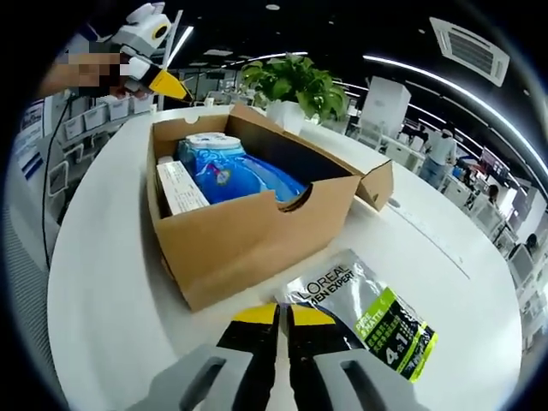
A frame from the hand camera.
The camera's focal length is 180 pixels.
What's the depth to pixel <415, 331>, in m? 0.12 m.
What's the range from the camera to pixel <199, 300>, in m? 0.11 m.
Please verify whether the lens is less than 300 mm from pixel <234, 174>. Yep.
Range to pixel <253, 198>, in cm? 8 cm.
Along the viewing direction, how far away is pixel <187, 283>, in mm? 87 mm.
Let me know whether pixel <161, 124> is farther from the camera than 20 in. Nope.
